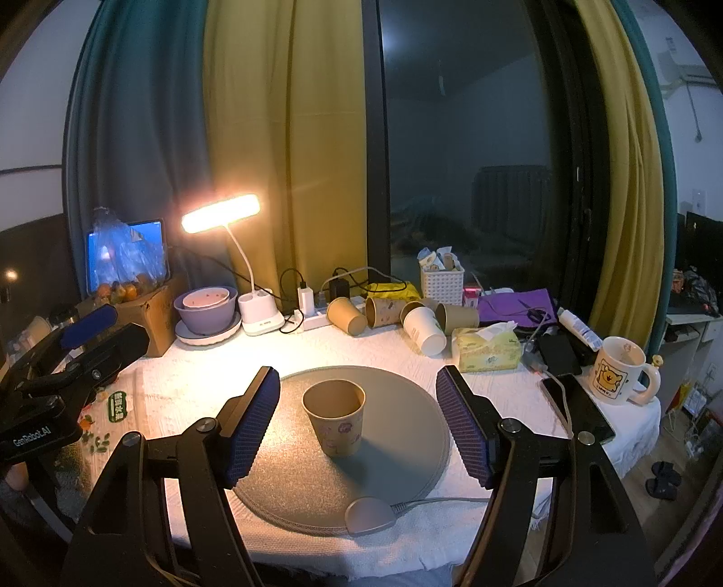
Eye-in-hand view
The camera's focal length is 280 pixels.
between the spot at pixel <370, 388> and the spot at pixel <482, 99> which is further from camera
Reply in plain English.
Answer: The more distant is the spot at pixel <482, 99>.
Where in the image can you see the lit white desk lamp? If something is missing from the image, reply 'None'.
Answer: <222, 213>
Where in the image do you see a white cloth-covered table, and how far from the camera (in cm)? If something is missing from the image, reply 'None'.
Answer: <370, 347>, 57.1 centimetres
Which is at less depth: the spot at pixel <219, 362> or the spot at pixel <593, 322>? Reply in plain English.
Answer: That would be the spot at pixel <219, 362>.
